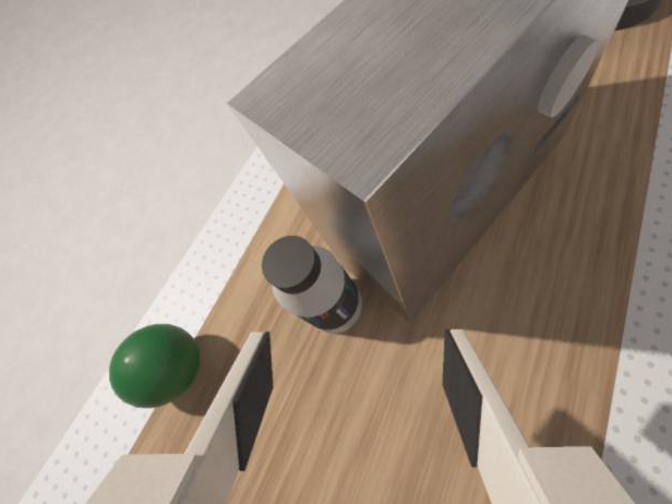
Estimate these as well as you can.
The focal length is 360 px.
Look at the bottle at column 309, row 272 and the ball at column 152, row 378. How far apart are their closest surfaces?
80 millimetres
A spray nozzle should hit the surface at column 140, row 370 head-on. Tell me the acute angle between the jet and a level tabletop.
66°
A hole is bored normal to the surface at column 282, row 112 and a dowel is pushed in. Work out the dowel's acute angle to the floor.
90°
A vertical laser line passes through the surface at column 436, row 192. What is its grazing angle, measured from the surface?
0°
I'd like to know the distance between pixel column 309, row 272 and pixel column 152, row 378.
138 millimetres
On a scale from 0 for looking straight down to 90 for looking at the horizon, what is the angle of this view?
26°
